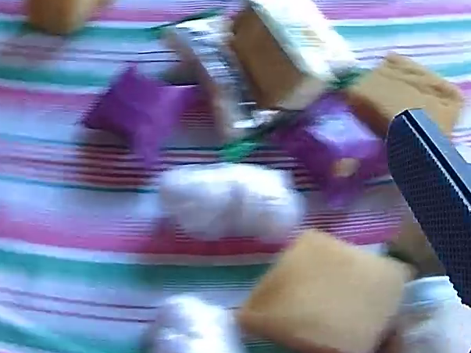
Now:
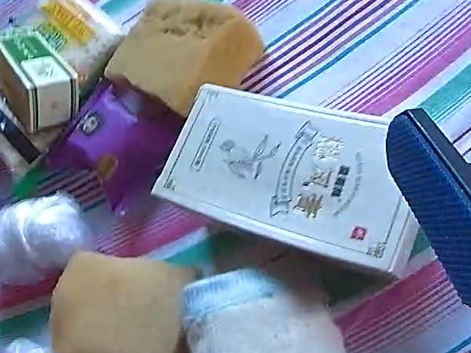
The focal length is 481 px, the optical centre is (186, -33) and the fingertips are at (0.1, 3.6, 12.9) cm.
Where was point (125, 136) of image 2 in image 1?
[368, 148]
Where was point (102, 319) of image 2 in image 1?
[329, 292]
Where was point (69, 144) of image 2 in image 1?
[305, 132]
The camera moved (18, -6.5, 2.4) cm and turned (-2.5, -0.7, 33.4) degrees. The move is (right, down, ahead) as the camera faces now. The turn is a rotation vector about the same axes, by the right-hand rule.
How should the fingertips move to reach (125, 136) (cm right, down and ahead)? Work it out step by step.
Same point in image 1: (368, 148)
Lens distortion: too large to triangulate
Depth ≈ 23.7 cm
Right of the camera ≈ -3.1 cm
Down from the camera ≈ 8.8 cm
From the fingertips = (right, down, depth) - fingertips = (-3.1, 8.8, 23.7) - (0.1, 3.6, 12.9) = (-3.2, 5.2, 10.8) cm
Would the fingertips close on that exact spot? no
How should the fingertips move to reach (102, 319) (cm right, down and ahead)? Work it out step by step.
Same point in image 1: (329, 292)
Lens distortion: too large to triangulate
Depth ≈ 16.7 cm
Right of the camera ≈ -3.7 cm
Down from the camera ≈ 15.5 cm
From the fingertips = (right, down, depth) - fingertips = (-3.7, 15.5, 16.7) - (0.1, 3.6, 12.9) = (-3.8, 11.9, 3.8) cm
Would the fingertips close on that exact spot? no
